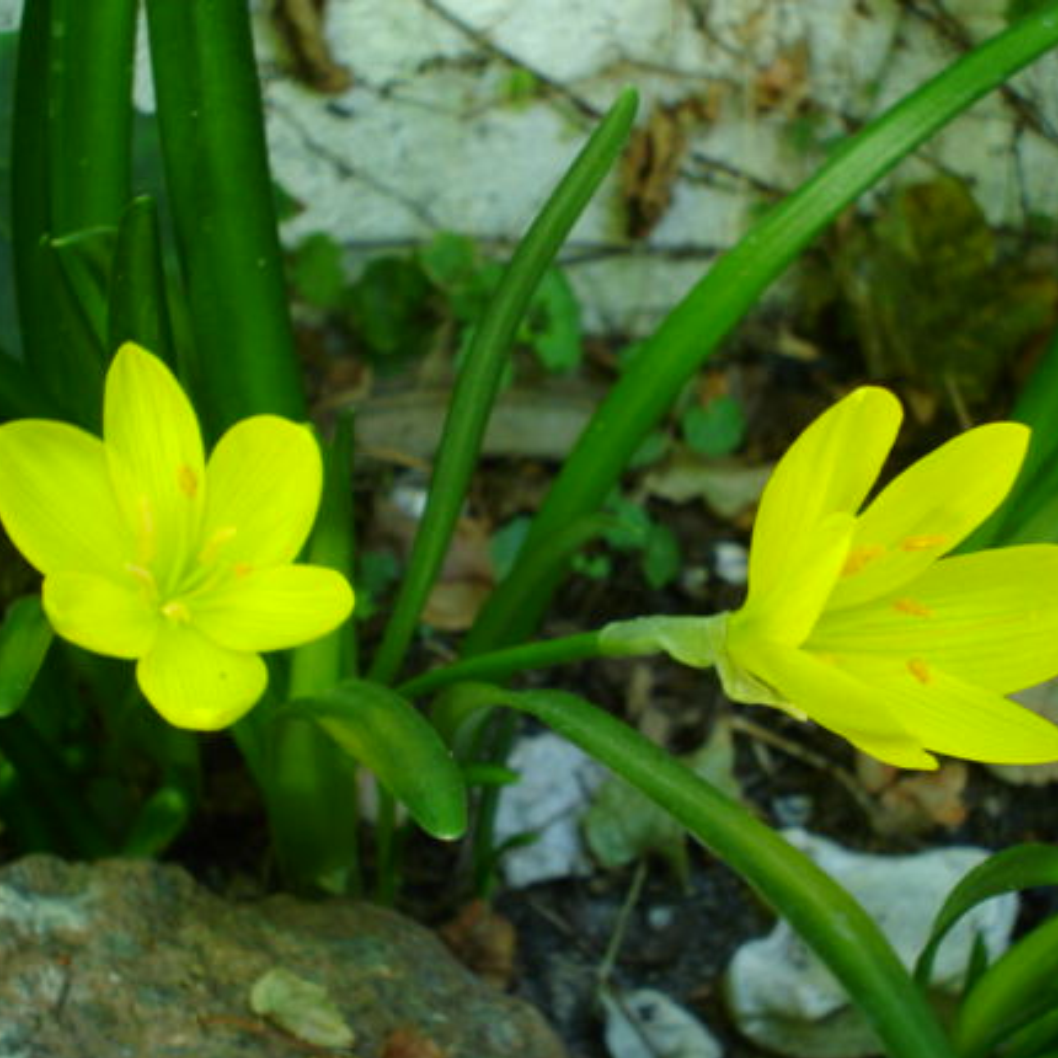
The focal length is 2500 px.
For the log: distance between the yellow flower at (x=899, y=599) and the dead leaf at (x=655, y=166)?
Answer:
21.1 cm.
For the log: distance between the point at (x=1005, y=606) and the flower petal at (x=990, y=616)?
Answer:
0.3 cm.
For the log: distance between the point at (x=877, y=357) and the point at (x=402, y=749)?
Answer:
22.7 cm.
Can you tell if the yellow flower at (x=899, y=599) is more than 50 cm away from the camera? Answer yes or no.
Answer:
No.
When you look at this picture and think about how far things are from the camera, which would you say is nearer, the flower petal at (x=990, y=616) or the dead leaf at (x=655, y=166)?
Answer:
The flower petal.
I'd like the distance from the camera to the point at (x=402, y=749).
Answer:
39.3 cm.
